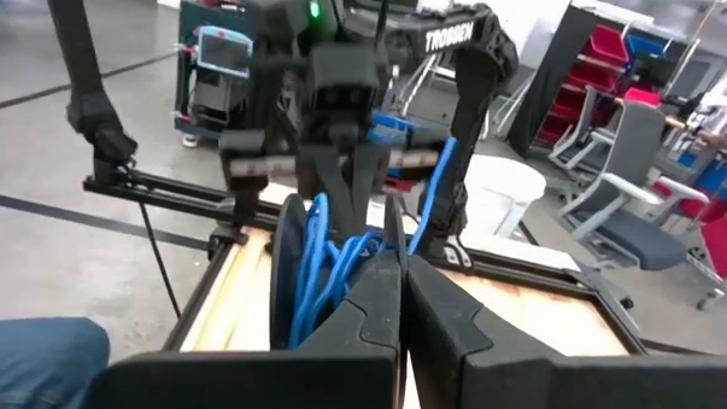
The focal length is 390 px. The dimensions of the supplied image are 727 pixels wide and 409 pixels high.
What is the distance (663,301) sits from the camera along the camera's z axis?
2.551 meters

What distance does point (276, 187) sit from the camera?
86.0 centimetres

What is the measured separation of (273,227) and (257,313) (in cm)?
20.2

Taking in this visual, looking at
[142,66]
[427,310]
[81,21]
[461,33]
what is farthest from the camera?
[142,66]

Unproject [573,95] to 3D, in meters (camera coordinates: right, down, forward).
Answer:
(2.275, -1.178, 4.190)

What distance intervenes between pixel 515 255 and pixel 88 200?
6.354 ft

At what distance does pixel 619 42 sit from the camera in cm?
409.0

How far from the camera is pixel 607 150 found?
3.355m

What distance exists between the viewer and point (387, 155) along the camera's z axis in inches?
12.10

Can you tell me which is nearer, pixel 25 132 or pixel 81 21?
pixel 81 21

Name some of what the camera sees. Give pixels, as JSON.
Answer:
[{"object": "blue cord", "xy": [328, 255]}]

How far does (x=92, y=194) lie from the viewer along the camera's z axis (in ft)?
6.237

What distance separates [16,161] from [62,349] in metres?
2.004

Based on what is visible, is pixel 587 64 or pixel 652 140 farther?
pixel 587 64

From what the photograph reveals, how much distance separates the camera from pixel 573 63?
158.66 inches

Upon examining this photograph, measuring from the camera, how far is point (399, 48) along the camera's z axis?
408mm

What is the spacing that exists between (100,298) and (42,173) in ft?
3.249

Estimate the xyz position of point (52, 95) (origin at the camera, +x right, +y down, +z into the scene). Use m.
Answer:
(-2.201, -0.768, 2.732)
